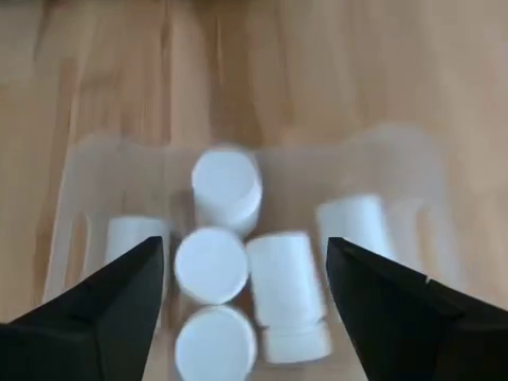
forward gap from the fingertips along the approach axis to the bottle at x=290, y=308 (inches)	2.3
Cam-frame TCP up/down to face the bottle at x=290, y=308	down
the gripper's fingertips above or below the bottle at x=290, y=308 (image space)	above
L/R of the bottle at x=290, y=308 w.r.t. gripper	right
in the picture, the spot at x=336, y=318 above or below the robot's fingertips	below
